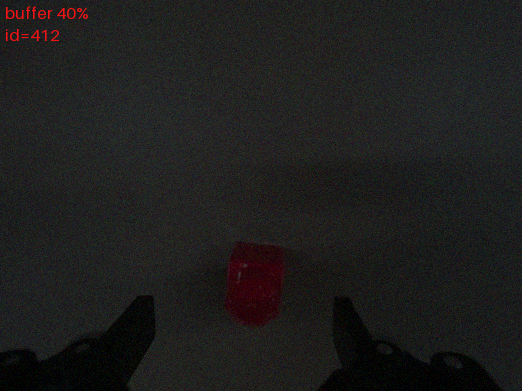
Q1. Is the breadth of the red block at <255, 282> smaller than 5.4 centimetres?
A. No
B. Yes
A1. B.

